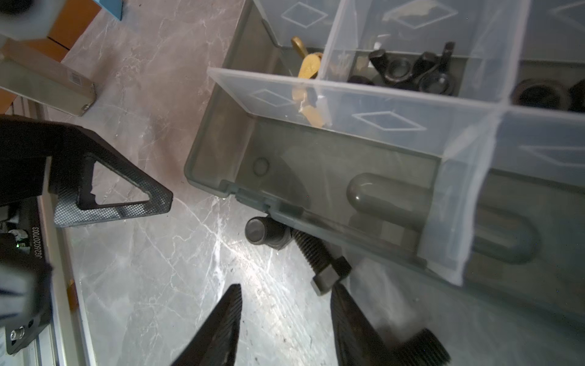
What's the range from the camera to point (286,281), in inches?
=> roughly 5.8 inches
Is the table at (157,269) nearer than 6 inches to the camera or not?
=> no
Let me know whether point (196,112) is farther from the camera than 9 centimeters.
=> yes
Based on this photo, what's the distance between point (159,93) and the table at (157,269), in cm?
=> roughly 18.1 centimeters
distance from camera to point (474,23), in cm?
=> roughly 11.1 centimeters
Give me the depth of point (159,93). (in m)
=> roughly 0.240 meters
